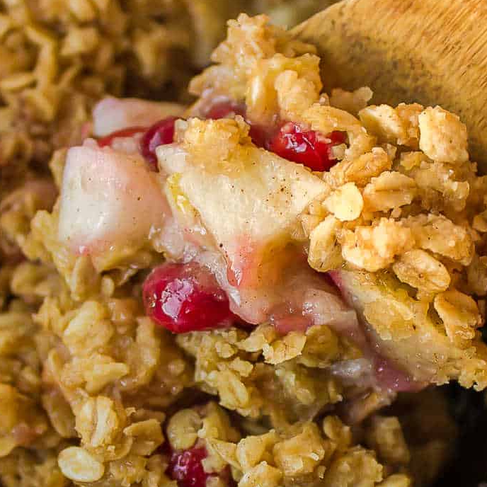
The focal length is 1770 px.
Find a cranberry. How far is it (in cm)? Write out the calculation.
Pixel: (186, 299)
Endpoints: (144, 284), (236, 319)
Size in pixels = √((236 - 144)² + (319 - 284)²) = 98 px
True size ≈ 1.5 cm
Depth = focal length × true size / size in pixels = 1770 × 1.5 / 98 = 27.1 cm
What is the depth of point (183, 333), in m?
0.268
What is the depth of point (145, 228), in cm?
26.8
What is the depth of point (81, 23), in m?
0.304
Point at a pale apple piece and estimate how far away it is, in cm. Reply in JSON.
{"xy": [415, 333], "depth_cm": 25.1}
